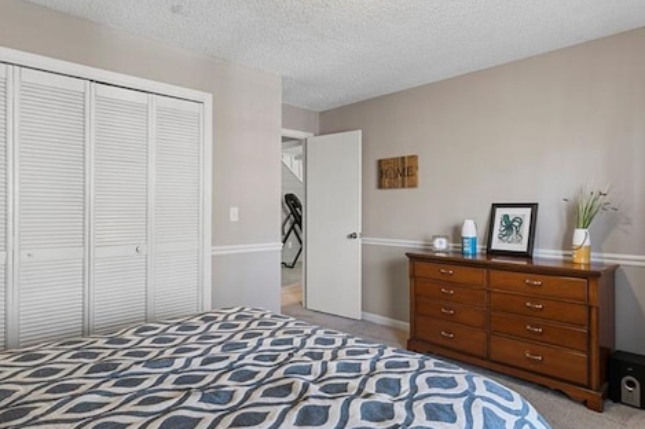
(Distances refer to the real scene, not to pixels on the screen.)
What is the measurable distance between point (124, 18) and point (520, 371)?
134 inches

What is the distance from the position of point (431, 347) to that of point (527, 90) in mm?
2131

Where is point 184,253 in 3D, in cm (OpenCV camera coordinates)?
(-102, 29, 306)

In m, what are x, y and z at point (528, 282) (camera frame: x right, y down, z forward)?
(1.34, 0.44, 2.64)

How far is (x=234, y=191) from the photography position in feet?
11.0

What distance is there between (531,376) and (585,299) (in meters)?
0.63

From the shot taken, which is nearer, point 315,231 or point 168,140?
point 168,140

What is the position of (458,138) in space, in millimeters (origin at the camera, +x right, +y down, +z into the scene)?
(1195, -670, 3559)

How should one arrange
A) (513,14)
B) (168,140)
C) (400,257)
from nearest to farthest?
(513,14)
(168,140)
(400,257)

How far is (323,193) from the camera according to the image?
460 cm

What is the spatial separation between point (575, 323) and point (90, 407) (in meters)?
2.53

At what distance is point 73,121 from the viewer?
8.30 ft

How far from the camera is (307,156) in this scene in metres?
4.73

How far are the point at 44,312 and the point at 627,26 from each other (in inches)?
158

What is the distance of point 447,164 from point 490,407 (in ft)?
9.02

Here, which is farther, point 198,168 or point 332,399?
point 198,168

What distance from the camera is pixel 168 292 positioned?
117 inches

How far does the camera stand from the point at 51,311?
8.09ft

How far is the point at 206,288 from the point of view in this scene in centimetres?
315

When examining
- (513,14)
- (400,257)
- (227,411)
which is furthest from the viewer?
(400,257)

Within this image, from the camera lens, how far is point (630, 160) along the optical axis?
8.65 ft

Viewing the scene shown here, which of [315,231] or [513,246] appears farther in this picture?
[315,231]

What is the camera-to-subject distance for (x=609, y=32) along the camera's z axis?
266cm
